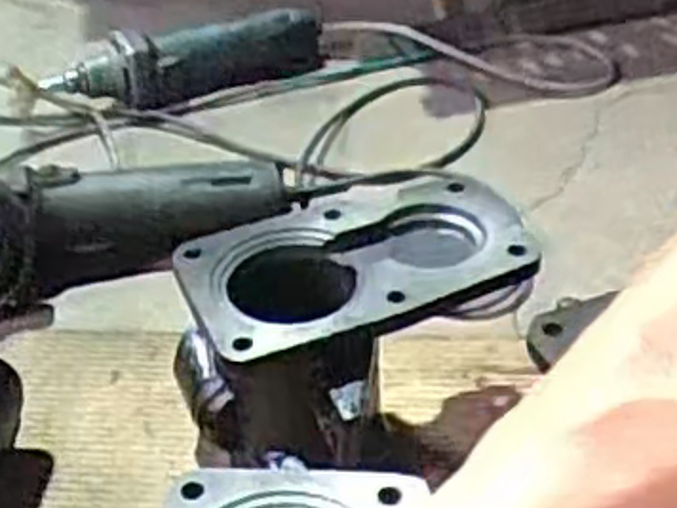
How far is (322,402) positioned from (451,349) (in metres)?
0.174

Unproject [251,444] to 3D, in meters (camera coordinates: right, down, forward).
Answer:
(-0.048, 0.105, 0.630)

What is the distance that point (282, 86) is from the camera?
1.035 metres

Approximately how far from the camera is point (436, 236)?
0.643 m

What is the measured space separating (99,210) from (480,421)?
31.9cm

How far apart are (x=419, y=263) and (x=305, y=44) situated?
494 millimetres

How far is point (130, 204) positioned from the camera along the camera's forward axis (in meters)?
0.830

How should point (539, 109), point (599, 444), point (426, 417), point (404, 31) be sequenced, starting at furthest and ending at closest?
point (404, 31), point (539, 109), point (426, 417), point (599, 444)

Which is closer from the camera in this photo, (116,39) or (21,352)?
(21,352)

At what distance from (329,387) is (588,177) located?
16.14 inches

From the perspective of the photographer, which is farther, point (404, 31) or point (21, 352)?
point (404, 31)

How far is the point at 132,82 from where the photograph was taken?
3.268 feet

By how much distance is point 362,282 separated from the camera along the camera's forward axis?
605mm

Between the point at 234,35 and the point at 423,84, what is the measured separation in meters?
0.181

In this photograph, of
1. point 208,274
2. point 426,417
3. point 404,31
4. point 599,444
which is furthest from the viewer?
point 404,31

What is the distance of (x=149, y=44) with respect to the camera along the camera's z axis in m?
0.997

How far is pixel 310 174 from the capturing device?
0.906 m

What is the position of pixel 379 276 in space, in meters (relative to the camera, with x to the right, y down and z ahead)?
(0.022, 0.012, 0.607)

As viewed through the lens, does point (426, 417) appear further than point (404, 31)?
No

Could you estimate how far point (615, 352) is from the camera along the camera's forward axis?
0.992 ft

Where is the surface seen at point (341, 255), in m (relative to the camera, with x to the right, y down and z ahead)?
(0.001, 0.001, 0.640)

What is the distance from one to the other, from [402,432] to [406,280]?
128 millimetres

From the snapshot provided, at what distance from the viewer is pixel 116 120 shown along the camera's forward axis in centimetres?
100.6
